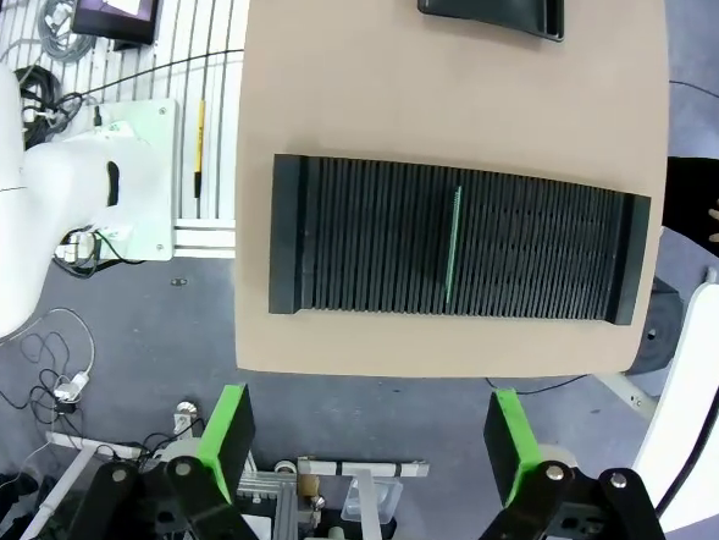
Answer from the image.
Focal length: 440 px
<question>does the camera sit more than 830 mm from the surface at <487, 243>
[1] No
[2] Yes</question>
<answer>1</answer>
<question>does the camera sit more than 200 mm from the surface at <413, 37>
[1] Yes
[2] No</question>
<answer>1</answer>
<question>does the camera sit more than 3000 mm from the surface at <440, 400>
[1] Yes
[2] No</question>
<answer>2</answer>
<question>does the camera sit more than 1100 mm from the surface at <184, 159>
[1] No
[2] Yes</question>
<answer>1</answer>
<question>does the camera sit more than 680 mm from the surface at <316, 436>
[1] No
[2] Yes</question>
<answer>2</answer>
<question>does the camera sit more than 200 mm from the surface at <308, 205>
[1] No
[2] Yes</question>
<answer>2</answer>
